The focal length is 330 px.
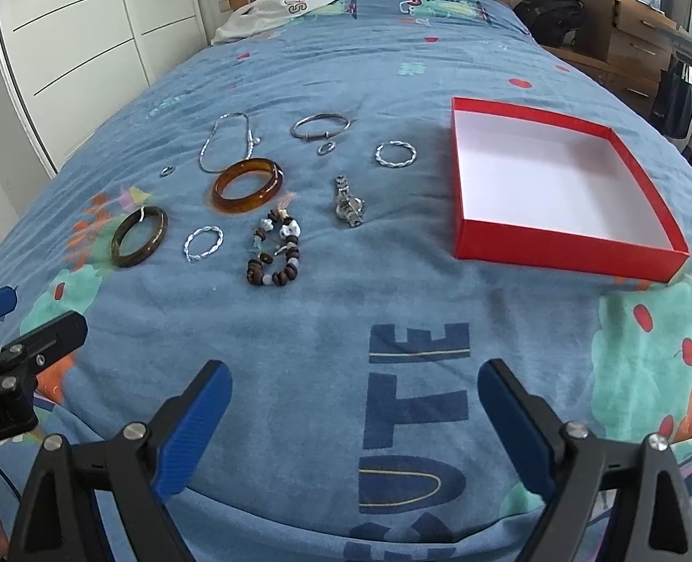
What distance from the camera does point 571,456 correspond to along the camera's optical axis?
56mm

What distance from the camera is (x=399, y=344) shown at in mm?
189

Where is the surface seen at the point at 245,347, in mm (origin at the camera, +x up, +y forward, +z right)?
(-43, 200, -64)

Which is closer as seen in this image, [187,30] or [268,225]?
[268,225]

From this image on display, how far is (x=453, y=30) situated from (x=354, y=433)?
109.8 centimetres

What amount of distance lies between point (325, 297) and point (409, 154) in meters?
0.175

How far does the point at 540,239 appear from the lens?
0.182 meters

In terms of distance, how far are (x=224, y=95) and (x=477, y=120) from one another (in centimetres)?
45.4

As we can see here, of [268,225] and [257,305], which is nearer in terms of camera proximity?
[257,305]

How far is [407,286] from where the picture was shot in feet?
0.694

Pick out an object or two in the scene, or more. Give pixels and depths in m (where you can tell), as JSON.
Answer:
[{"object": "beaded bracelet", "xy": [274, 258]}, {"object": "open red box", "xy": [568, 258], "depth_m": 0.187}, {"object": "dark bangle", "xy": [139, 235]}, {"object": "amber bangle", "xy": [248, 186]}, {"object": "watch", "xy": [349, 202], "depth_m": 0.266}]

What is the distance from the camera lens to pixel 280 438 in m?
0.167

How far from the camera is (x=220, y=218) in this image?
0.287 m

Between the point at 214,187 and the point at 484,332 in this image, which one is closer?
the point at 484,332

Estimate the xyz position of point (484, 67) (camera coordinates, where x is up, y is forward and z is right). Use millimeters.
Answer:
(415, 497, 269)

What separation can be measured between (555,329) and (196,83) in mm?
851

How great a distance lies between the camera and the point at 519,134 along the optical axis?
0.306m

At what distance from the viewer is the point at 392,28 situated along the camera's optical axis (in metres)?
0.795
